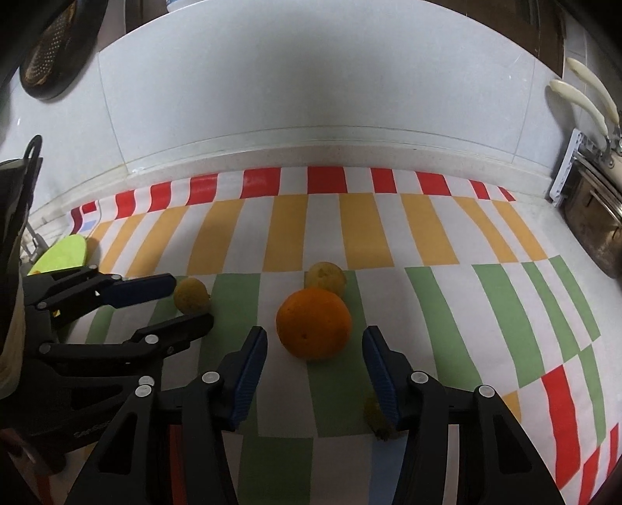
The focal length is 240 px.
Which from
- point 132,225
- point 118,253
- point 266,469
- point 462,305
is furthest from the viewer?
point 132,225

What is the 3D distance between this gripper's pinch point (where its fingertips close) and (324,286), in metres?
0.029

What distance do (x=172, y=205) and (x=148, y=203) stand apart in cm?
4.5

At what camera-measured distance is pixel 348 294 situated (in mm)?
165

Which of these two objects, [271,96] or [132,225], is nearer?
[271,96]

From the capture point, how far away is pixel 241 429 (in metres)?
0.105

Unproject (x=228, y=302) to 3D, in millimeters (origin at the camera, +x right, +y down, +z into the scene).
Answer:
(-62, 25, 161)

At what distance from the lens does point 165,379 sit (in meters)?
0.121

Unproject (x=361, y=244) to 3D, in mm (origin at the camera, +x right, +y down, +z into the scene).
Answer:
(39, -19, 197)

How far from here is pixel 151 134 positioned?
216 millimetres

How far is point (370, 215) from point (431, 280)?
88 millimetres

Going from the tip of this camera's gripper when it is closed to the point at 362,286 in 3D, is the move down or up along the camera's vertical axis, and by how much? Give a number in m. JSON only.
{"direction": "up", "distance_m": 0.023}

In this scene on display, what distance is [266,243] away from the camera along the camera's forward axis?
20.1cm

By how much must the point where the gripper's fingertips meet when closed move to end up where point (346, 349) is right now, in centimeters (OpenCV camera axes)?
(1.8, 1.3, 0.9)

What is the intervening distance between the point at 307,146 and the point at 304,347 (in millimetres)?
221

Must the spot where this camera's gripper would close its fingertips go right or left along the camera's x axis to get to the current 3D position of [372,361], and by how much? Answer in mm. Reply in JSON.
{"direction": "right", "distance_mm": 23}

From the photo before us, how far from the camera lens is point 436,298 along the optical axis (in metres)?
0.159

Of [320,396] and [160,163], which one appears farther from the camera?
[160,163]

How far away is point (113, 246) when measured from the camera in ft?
0.689

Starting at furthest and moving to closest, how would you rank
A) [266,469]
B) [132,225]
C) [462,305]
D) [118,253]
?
1. [132,225]
2. [118,253]
3. [462,305]
4. [266,469]

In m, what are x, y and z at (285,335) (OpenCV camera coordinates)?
(-0.015, 0.035, 0.119)

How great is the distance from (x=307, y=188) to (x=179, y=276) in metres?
0.162

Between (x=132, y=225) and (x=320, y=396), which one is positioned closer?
(x=320, y=396)

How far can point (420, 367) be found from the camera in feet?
0.416

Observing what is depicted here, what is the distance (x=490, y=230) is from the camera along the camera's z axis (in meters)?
0.212

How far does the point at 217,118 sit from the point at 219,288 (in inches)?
7.86

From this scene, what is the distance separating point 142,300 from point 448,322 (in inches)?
8.44
